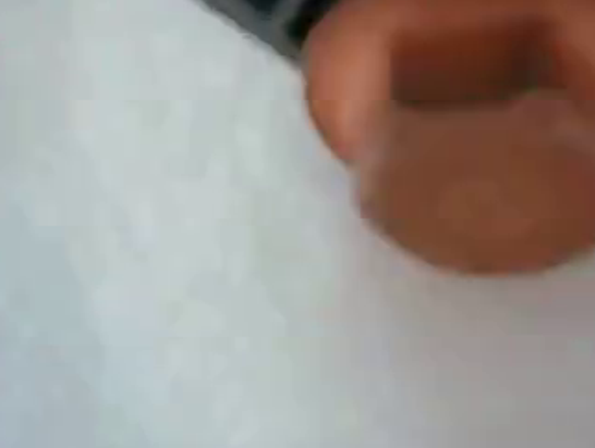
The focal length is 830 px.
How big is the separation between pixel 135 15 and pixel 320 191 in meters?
0.038

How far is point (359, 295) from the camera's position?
138mm

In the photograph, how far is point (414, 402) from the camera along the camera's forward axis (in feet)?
0.483

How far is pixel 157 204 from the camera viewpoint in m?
0.132

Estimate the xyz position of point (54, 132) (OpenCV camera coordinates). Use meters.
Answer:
(-0.037, -0.014, 0.127)

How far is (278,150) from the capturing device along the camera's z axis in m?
0.128

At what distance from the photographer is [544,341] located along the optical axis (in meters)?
0.142

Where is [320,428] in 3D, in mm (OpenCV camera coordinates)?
(4, 37, 150)

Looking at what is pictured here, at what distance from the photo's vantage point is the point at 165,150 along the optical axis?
128mm

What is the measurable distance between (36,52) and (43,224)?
2.8 centimetres

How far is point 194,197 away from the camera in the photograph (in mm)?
131

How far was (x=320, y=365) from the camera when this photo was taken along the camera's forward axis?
0.472 feet

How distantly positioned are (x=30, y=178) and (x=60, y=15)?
0.026 meters

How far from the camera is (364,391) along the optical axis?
0.479ft

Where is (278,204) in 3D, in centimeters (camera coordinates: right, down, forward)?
(-0.3, -0.3, 13.1)
